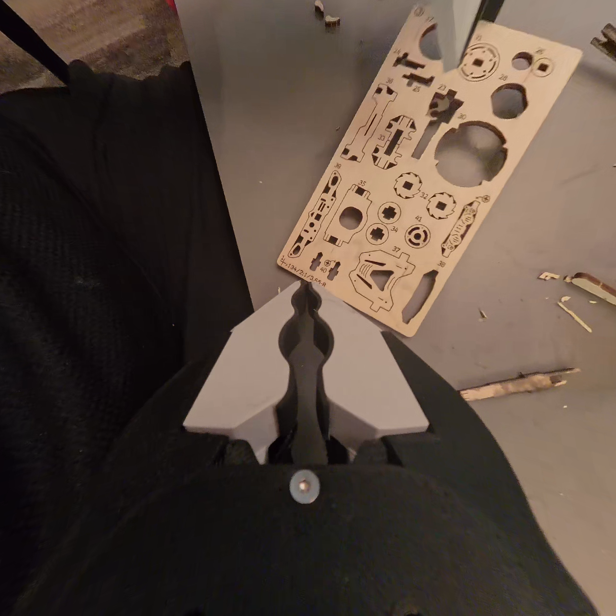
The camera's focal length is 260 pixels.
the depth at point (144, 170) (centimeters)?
18.2 cm from the camera.
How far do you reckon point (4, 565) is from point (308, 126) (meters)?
Close to 0.238 m.
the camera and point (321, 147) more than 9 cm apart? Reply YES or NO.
YES
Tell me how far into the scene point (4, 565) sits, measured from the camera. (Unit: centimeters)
Close to 8.4 cm.
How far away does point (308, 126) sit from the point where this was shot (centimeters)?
Roughly 16.7 cm from the viewpoint.
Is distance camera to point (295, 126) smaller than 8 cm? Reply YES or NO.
NO
